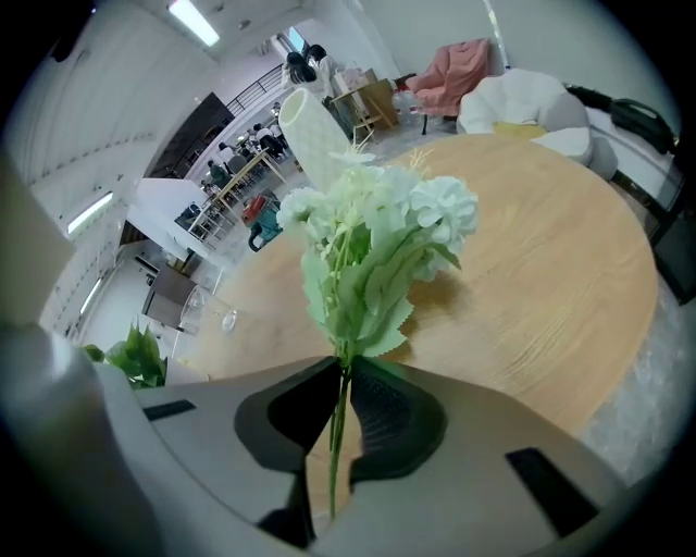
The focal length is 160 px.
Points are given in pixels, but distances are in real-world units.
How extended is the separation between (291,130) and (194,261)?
567.6cm

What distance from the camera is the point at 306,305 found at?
0.783 feet

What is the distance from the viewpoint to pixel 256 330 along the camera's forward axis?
0.27 m

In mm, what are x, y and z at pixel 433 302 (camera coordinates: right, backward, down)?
(86, -152, 26)

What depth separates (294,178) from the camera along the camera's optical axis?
2671 mm

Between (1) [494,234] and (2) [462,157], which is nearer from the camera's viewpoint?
(1) [494,234]

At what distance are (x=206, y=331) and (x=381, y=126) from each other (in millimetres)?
3035

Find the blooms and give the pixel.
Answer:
(381, 235)

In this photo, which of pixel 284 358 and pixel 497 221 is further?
pixel 284 358

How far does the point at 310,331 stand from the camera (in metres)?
0.21

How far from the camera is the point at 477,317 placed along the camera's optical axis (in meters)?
0.12

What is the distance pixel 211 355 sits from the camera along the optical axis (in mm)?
311

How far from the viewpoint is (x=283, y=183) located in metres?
2.95

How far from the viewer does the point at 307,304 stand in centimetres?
23.9

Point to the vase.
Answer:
(317,135)

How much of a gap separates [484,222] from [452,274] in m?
0.09

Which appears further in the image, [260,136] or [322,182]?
[260,136]

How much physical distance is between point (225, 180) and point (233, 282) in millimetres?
3724

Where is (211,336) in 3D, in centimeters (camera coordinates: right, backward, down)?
(-35.9, -34.9, 15.9)
